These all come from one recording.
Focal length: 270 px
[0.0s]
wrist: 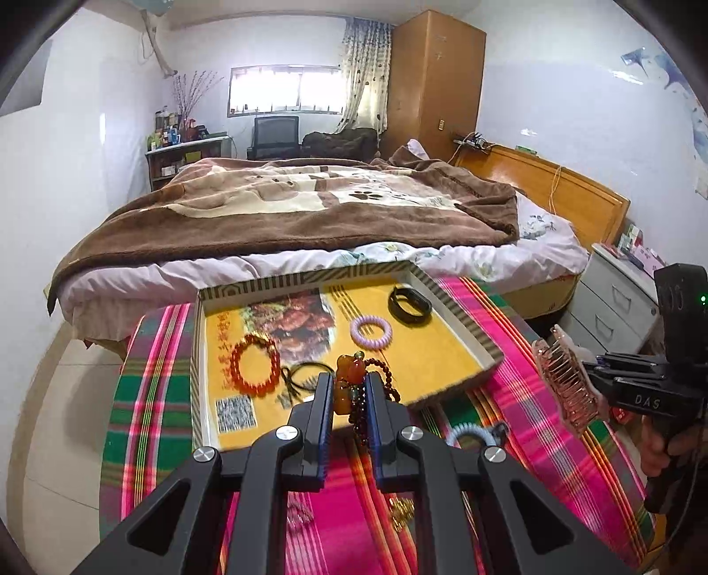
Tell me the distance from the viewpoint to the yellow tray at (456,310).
approx. 34.8 cm
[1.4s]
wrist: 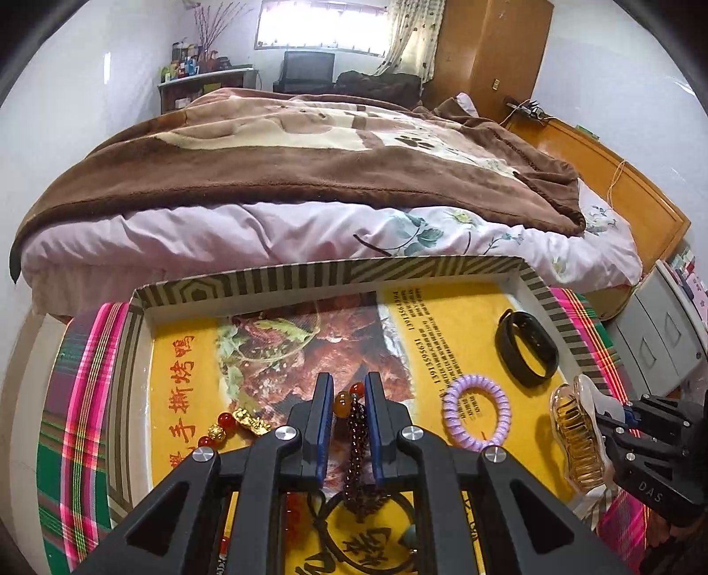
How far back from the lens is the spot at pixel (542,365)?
approx. 18.5 cm
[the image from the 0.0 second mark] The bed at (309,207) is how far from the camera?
approx. 83.9 cm
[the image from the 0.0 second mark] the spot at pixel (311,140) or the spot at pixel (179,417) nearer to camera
the spot at pixel (179,417)
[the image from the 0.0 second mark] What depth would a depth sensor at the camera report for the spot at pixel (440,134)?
approx. 174.3 cm
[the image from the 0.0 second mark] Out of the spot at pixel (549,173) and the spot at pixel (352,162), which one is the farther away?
the spot at pixel (352,162)
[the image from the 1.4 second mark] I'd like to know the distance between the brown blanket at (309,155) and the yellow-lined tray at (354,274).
approx. 44.0 cm
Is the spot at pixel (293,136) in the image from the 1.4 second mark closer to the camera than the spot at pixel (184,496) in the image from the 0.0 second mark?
no
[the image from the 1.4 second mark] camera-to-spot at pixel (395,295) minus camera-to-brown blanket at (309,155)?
approx. -29.3 cm
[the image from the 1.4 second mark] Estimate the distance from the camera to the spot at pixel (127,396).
approx. 10.7 cm
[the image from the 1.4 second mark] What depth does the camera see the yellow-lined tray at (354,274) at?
approx. 18.9 cm
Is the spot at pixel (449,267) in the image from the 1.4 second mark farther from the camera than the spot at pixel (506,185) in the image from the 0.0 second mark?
no
